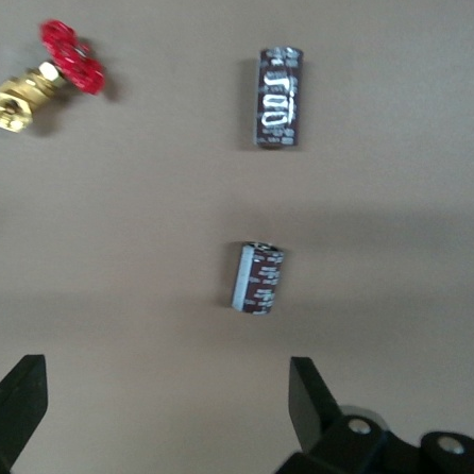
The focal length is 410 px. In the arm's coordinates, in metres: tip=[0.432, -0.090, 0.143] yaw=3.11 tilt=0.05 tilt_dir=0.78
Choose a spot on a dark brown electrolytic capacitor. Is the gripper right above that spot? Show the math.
Dark brown electrolytic capacitor: at (276, 129)
Going straight down, the gripper lands at: (187, 279)
Offset right in the image ~ 0.062 m
Offset up in the image ~ 0.108 m
Image right, in the arm's axes = (cos(yaw), sin(yaw)) = (cos(3.11), sin(3.11)) = (-1.000, 0.032)
Image up, in the arm's axes = (-sin(yaw), cos(yaw)) = (-0.032, -1.000)
Move = offset right * image right + offset up * image up = 0.062 * (-1.000, 0.032) + 0.108 * (-0.032, -1.000) = (-0.065, -0.106) m
New position = tip + move = (0.432, -0.090) + (-0.065, -0.106) = (0.367, -0.196) m
Length of the move = sqrt((-0.065)**2 + (-0.106)**2) = 0.124 m
Lined up (within 0.02 m)? 0.124 >= 0.02, so no
